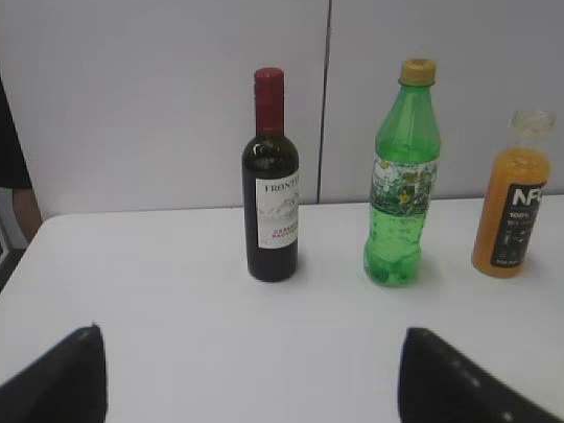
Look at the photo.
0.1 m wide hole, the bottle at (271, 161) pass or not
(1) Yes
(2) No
(1) Yes
